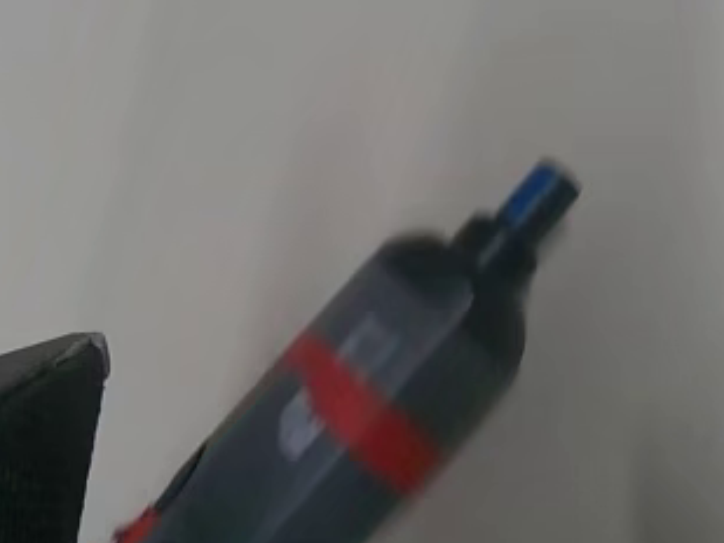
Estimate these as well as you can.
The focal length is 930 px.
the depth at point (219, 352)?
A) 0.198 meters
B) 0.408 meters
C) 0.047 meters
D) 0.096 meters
A) 0.198 meters
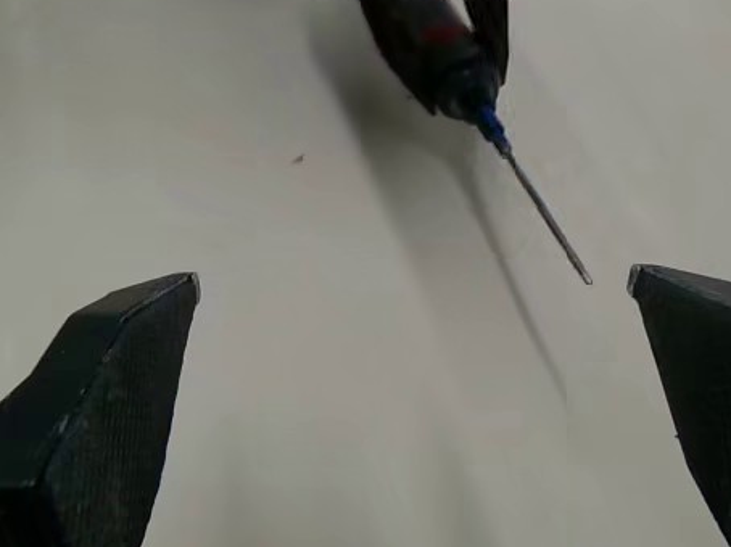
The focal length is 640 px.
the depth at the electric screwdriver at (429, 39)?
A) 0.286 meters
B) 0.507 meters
A) 0.286 meters
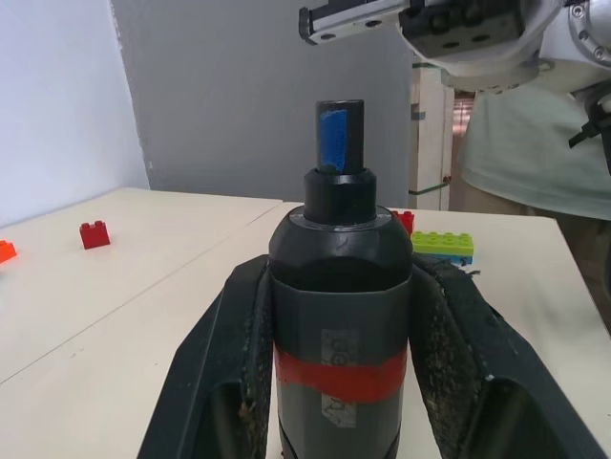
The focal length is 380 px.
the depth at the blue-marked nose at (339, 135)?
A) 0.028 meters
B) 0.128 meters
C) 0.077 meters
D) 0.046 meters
C) 0.077 meters
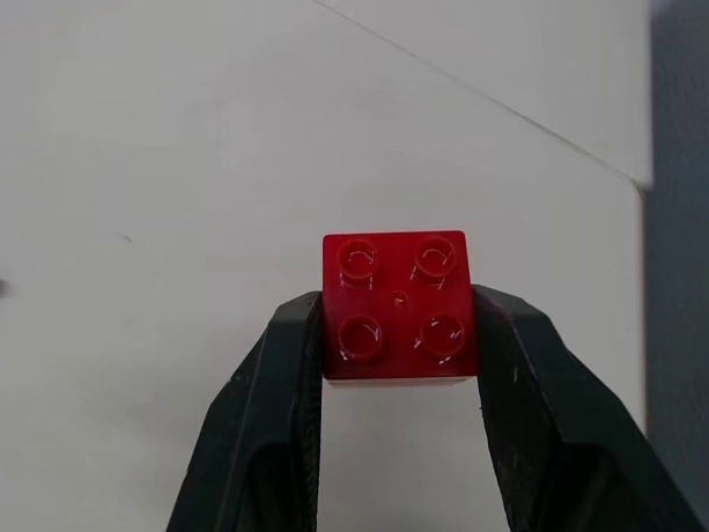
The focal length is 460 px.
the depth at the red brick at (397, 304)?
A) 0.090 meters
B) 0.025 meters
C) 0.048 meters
A) 0.090 meters
